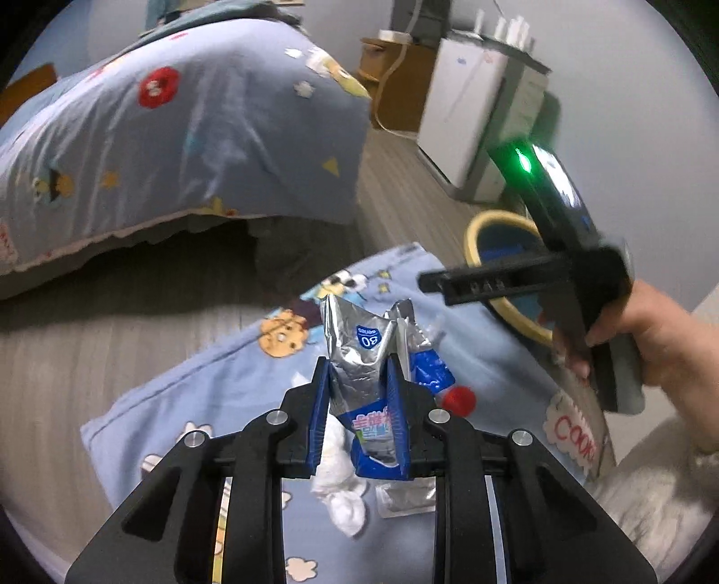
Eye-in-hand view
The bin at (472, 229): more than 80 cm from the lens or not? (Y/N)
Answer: N.
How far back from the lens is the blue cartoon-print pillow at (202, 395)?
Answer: ~23.1 cm.
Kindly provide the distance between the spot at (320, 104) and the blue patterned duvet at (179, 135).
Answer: ~23.2 cm.
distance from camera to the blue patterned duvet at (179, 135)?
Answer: ~31.5 cm.
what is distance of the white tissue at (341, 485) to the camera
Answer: ~19.1 cm.
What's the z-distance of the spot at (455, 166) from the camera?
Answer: ~85.1 cm.
